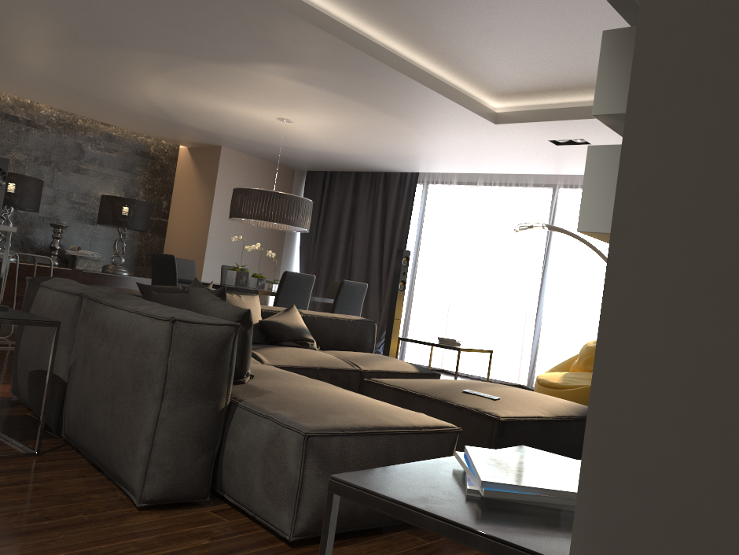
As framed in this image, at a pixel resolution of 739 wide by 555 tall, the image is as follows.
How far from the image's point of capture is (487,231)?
8620mm

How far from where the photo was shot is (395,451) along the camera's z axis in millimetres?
2487

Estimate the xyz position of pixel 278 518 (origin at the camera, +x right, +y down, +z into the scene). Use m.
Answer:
(-0.30, 0.79, 2.33)

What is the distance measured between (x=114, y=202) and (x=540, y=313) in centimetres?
530

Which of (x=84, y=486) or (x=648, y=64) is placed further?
(x=84, y=486)

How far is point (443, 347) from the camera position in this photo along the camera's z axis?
510 cm

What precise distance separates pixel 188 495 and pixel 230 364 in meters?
0.48

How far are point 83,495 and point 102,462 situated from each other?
0.21 m

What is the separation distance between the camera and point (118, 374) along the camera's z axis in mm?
2701

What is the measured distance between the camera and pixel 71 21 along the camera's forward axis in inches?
205

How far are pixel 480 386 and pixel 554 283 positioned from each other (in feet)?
15.3

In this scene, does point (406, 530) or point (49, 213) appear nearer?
point (406, 530)

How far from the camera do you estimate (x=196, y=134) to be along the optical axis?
341 inches

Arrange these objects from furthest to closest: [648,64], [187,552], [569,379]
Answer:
[569,379], [187,552], [648,64]

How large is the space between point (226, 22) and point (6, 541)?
11.6 ft

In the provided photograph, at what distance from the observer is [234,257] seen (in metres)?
9.49

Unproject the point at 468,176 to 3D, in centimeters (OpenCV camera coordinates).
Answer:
(129, -131, 893)

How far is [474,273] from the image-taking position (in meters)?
8.73

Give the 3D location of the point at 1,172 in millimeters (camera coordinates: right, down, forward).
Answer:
(-1795, -513, 3595)

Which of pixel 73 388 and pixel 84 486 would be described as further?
pixel 73 388

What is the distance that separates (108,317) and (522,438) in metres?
1.89

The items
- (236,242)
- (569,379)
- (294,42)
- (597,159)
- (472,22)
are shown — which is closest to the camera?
(597,159)

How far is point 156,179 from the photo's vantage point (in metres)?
9.61
